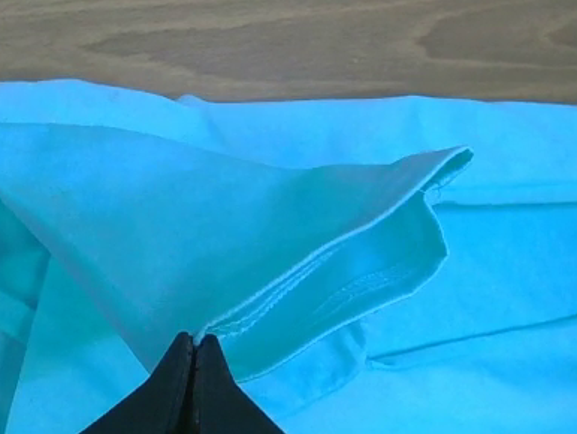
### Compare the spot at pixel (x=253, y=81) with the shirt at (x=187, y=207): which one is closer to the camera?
The shirt at (x=187, y=207).

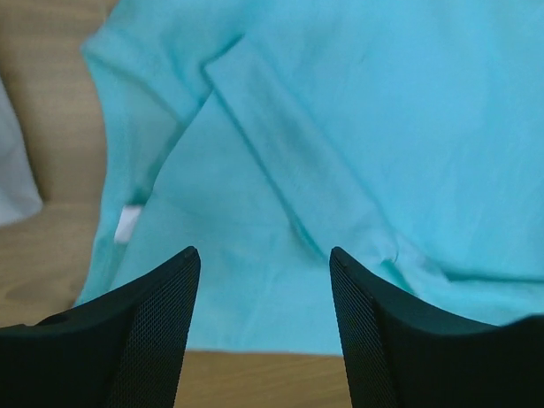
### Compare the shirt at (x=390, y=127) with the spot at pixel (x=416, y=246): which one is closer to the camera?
The shirt at (x=390, y=127).

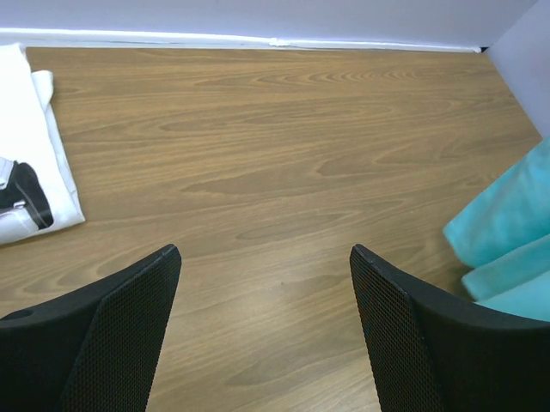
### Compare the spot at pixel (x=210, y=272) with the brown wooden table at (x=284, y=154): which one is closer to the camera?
The spot at pixel (x=210, y=272).

